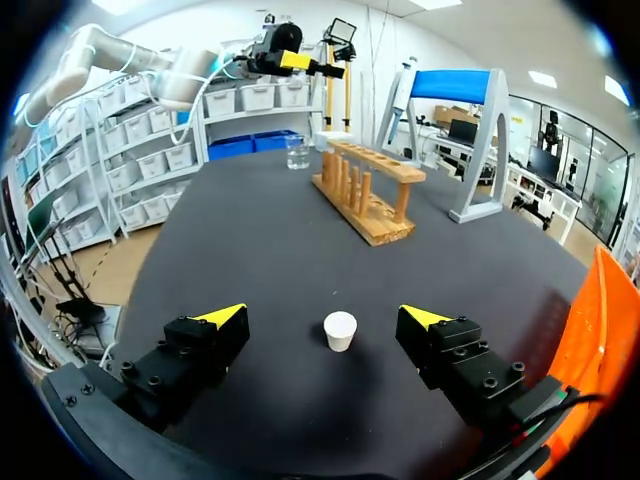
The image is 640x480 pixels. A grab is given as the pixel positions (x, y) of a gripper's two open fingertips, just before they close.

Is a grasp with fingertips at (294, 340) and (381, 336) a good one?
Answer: Yes

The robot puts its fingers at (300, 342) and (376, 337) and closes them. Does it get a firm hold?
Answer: Yes

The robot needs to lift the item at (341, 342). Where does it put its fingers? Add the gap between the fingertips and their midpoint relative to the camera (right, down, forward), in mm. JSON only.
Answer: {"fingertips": [[309, 336], [368, 341]], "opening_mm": 43, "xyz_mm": [10, 76, 139]}

